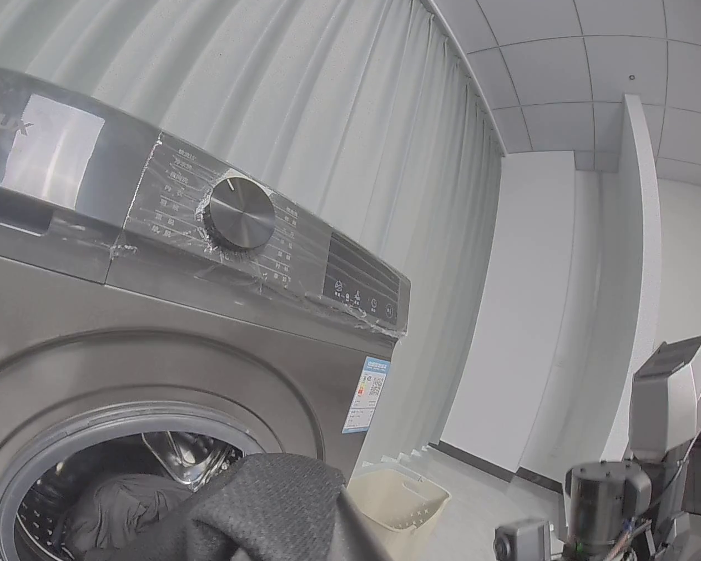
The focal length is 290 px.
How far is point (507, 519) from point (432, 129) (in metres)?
2.27

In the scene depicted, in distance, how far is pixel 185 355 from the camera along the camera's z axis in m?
0.21

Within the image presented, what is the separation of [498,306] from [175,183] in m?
2.62

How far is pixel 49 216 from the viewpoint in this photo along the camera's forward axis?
121mm

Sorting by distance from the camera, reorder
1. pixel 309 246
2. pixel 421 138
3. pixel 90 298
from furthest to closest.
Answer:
pixel 421 138 > pixel 309 246 > pixel 90 298

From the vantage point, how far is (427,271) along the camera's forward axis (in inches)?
64.59

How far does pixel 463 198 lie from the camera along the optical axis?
196.4 centimetres

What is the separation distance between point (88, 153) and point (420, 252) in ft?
5.01

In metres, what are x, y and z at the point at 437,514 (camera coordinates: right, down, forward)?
(0.286, 0.674, 0.676)

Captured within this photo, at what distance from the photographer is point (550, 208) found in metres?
2.39

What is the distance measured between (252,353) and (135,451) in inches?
16.16

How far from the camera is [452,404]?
2.32 m

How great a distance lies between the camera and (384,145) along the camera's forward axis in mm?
1258

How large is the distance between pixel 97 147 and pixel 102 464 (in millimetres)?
512

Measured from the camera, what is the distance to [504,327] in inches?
90.81

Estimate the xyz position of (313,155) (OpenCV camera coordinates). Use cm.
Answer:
(-11.8, -43.9, 98.0)

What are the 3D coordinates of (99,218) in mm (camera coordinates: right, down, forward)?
(-156, -46, 142)

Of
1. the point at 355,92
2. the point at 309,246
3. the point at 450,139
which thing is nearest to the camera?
the point at 309,246

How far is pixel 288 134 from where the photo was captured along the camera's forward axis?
87.6cm

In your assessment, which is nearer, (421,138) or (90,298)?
(90,298)

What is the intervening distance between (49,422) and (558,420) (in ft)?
9.05

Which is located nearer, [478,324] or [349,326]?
[349,326]

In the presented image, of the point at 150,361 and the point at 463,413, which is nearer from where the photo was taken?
the point at 150,361
